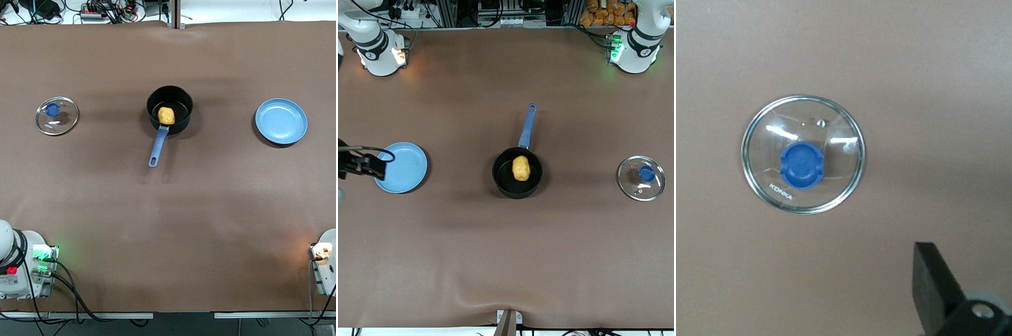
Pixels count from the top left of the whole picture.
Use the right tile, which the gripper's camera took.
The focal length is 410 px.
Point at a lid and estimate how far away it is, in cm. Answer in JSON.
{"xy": [803, 163], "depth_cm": 51.6}
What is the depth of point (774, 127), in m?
0.572
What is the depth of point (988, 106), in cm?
57.2
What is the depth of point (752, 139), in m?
0.574
